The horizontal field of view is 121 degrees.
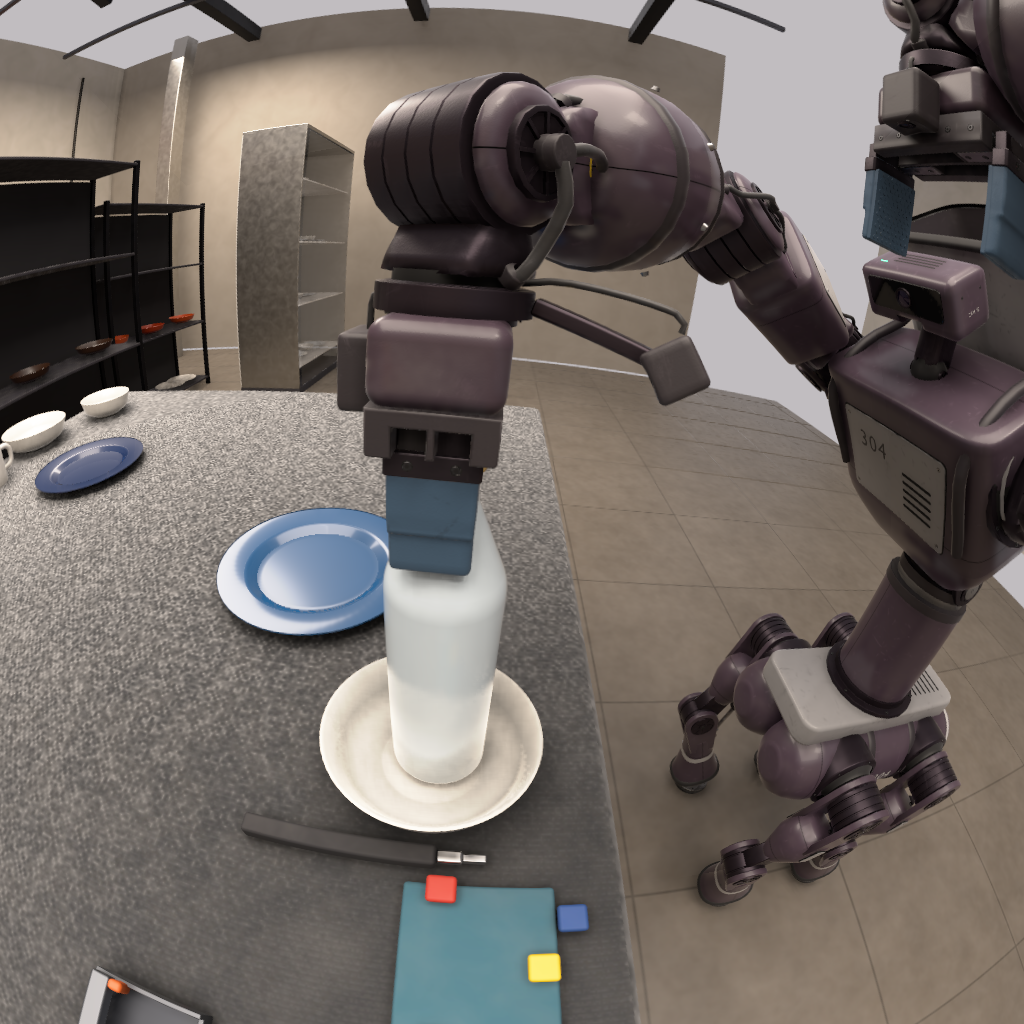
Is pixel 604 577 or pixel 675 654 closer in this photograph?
pixel 675 654

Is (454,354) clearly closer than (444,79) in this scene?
Yes

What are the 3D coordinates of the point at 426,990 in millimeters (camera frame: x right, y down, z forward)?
(-50, 282, 181)

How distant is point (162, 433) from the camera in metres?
0.826

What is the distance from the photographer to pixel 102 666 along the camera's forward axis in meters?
0.342

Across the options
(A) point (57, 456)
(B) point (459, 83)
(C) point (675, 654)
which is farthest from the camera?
(C) point (675, 654)

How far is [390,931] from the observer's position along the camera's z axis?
21.8 cm

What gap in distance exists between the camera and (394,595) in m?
0.242

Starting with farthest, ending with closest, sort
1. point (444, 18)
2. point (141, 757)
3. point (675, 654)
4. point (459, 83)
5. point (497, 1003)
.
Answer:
point (444, 18)
point (675, 654)
point (141, 757)
point (497, 1003)
point (459, 83)

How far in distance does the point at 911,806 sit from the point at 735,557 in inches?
63.15

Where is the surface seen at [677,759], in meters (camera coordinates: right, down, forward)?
(0.421, 0.630, 1.069)

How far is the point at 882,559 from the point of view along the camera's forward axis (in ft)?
7.365

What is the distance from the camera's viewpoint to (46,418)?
2.534 feet

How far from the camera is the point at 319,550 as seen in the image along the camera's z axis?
0.555 meters

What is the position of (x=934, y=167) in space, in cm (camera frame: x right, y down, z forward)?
(26.1, -21.3, 15.9)

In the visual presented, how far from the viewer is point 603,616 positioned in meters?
1.685

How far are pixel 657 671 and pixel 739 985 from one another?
100.6cm

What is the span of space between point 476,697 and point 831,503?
3399 millimetres

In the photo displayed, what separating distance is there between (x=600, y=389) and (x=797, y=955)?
4435 mm

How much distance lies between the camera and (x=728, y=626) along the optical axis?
5.523 ft

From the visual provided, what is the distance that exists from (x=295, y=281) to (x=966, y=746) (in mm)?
4663

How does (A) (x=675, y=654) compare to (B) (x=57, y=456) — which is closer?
(B) (x=57, y=456)

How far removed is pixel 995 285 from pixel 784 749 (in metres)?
0.724
